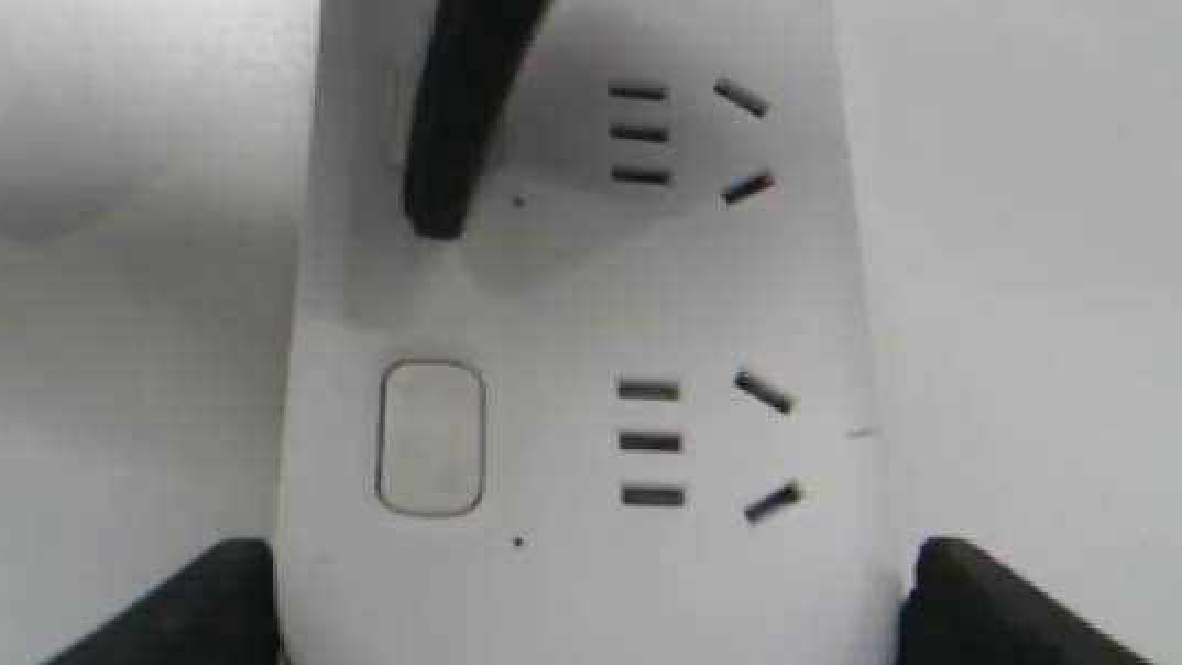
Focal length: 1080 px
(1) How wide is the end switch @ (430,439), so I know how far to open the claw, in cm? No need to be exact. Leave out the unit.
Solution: 1
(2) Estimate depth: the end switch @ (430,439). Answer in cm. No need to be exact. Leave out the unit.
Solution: 12
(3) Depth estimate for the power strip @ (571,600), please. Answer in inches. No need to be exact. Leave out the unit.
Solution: 4
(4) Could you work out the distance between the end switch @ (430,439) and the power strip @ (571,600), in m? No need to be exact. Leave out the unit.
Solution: 0.02
